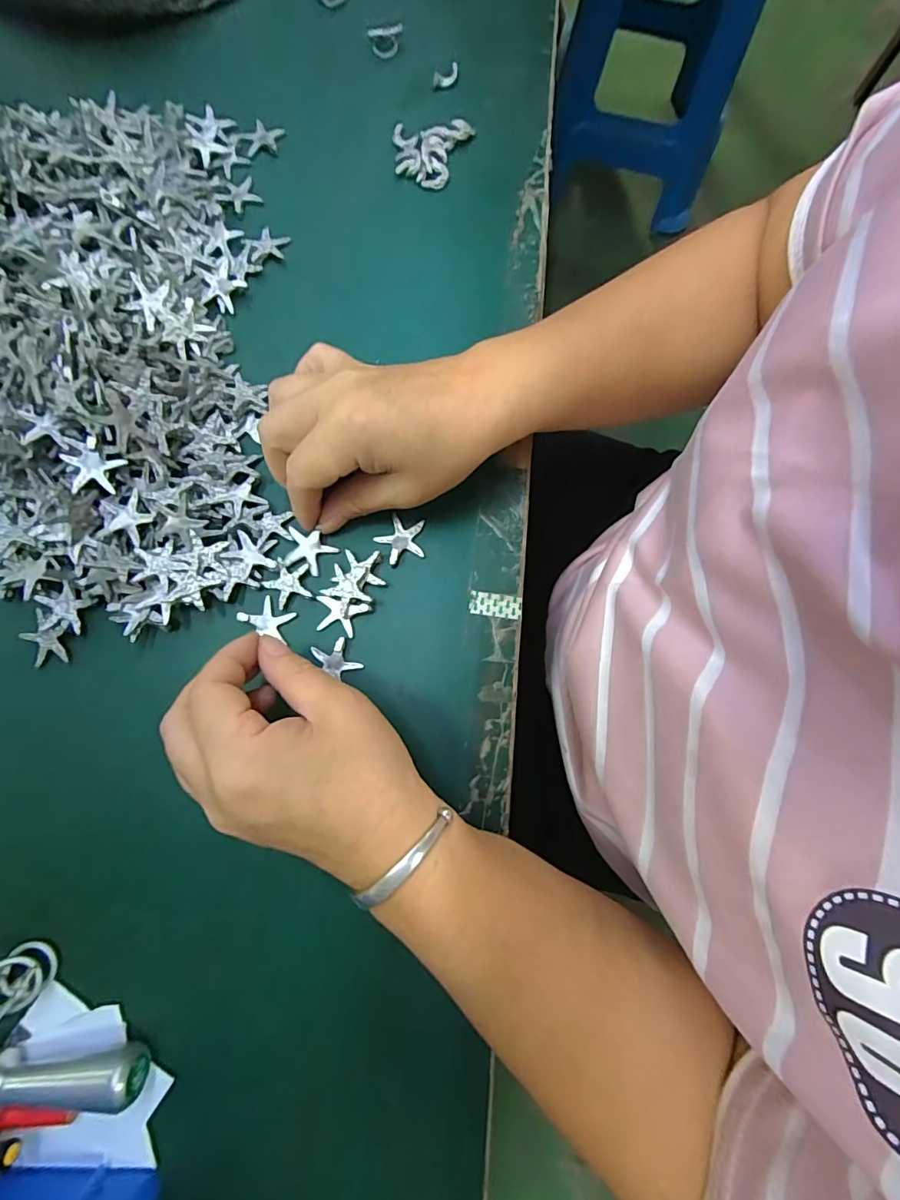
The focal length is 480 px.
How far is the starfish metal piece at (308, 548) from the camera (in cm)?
26.5
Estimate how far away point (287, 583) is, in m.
0.259
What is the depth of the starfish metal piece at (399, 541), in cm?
26.7
